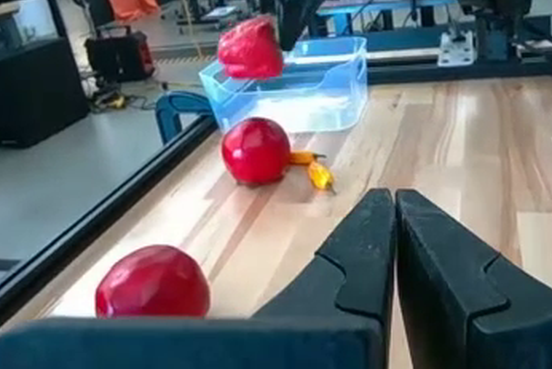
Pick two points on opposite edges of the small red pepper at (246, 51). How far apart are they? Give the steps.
Actual size ~ 7.4 cm
Edge pixels: (217, 58), (276, 44)
Apparent size = sqrt((276 - 217)**2 + (58 - 44)**2) = 61 px
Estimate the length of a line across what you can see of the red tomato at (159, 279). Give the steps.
Actual size ~ 6.2 cm
Edge pixels: (100, 281), (205, 279)
Apparent size = sqrt((205 - 100)**2 + (281 - 279)**2) = 105 px
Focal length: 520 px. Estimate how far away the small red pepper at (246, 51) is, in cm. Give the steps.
Depth = focal length * actual size / apparent size = 520 * 7.4 / 61 = 63.1 cm
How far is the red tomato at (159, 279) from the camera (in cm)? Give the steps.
Depth = focal length * actual size / apparent size = 520 * 6.2 / 105 = 30.7 cm
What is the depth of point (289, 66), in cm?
71.7
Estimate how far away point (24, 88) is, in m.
3.238
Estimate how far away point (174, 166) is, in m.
0.586
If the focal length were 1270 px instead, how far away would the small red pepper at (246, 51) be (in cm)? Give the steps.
Depth = focal length * actual size / apparent size = 1270 * 7.4 / 61 = 154.1 cm
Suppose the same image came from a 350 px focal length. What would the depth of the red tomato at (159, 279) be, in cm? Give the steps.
Depth = focal length * actual size / apparent size = 350 * 6.2 / 105 = 20.7 cm
